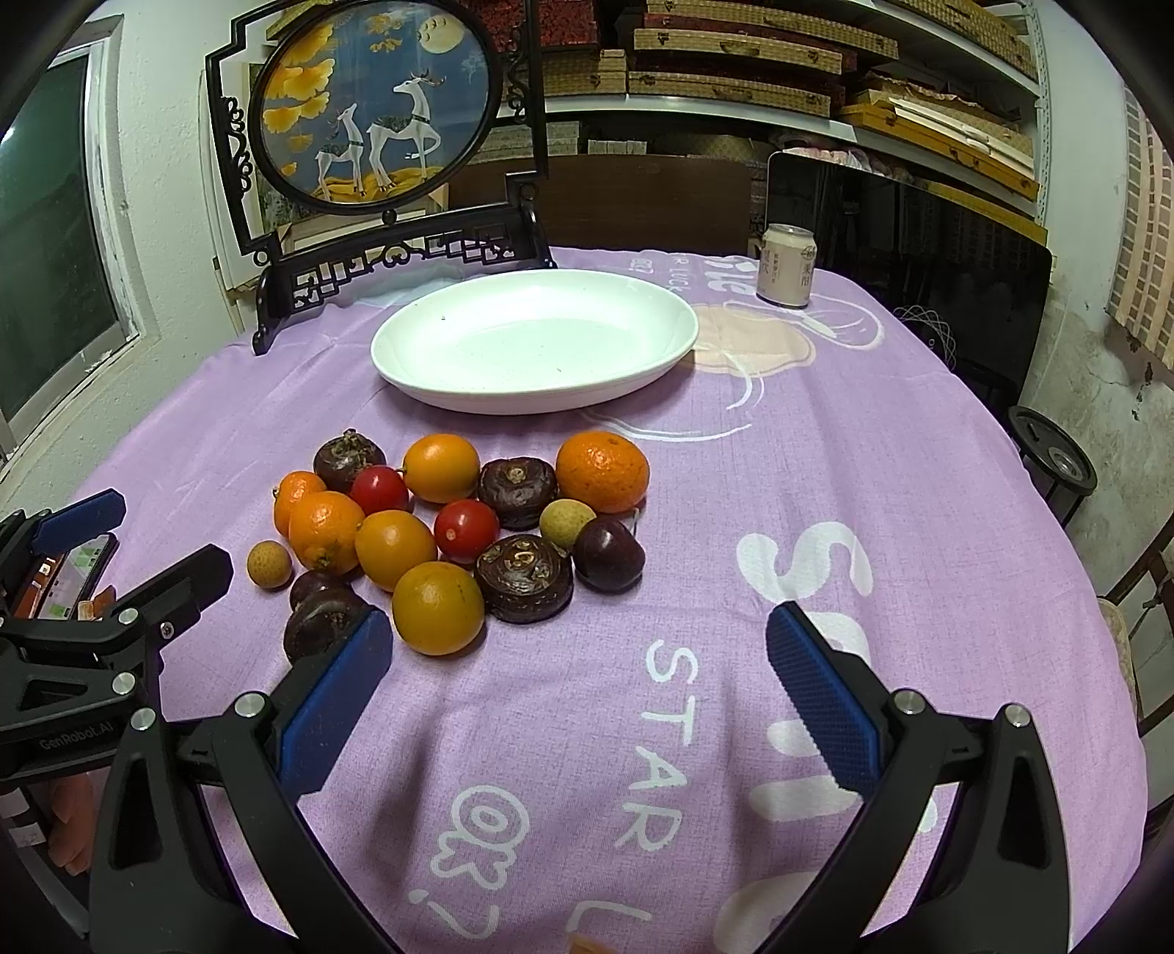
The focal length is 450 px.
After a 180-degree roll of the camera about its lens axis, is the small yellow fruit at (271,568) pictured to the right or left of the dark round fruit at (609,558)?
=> right
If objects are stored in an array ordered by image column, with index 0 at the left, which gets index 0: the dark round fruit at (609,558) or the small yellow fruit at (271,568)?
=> the small yellow fruit
